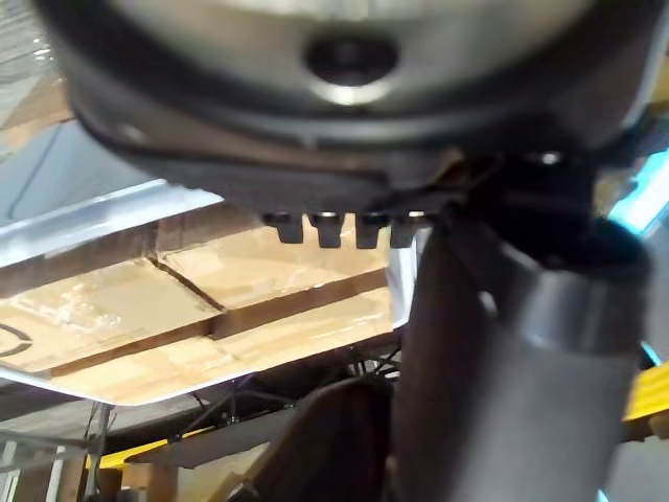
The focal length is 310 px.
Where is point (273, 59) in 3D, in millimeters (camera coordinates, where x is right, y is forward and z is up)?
(-10, 42, 28)

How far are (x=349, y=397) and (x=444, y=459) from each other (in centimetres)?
4.3

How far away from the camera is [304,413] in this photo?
9.6 centimetres

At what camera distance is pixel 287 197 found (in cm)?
6.7

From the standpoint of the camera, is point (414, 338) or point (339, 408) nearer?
point (414, 338)

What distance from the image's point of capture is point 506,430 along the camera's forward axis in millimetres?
49

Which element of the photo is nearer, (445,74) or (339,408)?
(445,74)

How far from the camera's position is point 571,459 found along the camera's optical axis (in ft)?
0.158

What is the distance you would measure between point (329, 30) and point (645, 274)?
54mm

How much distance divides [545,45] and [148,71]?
0.053 m

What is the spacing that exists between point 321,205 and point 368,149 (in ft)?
0.076

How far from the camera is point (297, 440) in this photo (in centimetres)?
8.8

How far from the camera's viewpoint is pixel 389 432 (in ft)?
0.286

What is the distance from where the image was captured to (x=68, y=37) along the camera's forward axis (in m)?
0.038

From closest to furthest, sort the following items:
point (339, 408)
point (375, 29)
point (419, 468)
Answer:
point (375, 29) < point (419, 468) < point (339, 408)

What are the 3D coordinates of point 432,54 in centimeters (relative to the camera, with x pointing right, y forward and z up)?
(1.1, 4.2, 2.8)

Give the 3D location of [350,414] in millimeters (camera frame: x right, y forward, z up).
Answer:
(1, 91, -43)

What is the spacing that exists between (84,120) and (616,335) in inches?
3.42

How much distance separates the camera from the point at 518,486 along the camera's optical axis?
0.050 m

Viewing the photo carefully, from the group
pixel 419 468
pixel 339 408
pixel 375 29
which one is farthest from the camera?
pixel 339 408

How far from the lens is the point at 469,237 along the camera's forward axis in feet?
0.170

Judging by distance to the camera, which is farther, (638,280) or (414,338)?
(414,338)

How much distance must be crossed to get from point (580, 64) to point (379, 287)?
28.8 centimetres
